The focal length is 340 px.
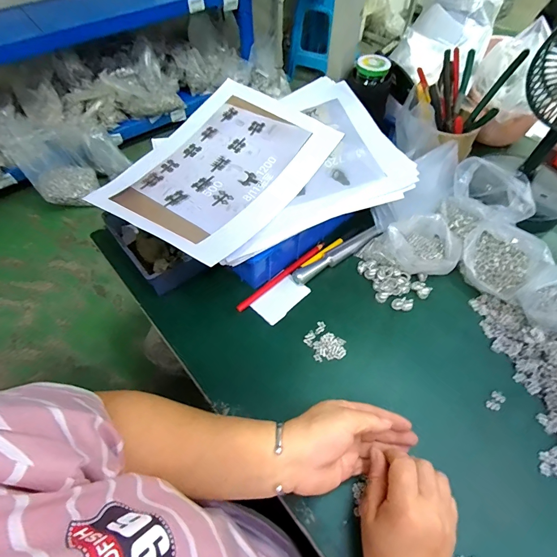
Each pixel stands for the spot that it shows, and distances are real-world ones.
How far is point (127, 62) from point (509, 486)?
206.0 centimetres

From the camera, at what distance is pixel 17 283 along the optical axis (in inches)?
58.74

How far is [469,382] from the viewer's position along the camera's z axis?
1.311ft

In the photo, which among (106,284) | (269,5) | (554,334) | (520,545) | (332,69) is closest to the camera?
(520,545)

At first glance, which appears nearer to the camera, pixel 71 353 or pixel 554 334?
pixel 554 334

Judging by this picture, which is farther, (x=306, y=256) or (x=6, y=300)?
(x=6, y=300)

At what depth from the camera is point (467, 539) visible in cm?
31.7

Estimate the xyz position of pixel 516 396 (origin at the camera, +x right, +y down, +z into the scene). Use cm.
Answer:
(27.8, 13.7, 39.1)

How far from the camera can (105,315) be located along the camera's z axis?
1333mm

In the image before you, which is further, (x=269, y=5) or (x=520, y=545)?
(x=269, y=5)

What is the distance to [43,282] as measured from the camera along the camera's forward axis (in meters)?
1.45

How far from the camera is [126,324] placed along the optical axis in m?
1.30

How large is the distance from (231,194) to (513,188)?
398 mm

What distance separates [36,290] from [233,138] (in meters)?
1.37

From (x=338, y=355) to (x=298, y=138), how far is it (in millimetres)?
305

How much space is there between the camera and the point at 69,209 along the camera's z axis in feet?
5.42

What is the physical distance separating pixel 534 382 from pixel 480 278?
138 mm

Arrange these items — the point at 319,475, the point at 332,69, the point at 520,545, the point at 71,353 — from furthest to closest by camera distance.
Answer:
the point at 71,353, the point at 332,69, the point at 520,545, the point at 319,475

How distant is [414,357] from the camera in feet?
1.37

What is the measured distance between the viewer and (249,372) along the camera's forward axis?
41.0cm

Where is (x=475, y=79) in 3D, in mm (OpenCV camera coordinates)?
(355, -359, 606)

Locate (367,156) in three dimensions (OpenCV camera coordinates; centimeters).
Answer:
(12.3, -16.9, 46.4)

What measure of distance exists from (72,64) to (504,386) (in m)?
2.05
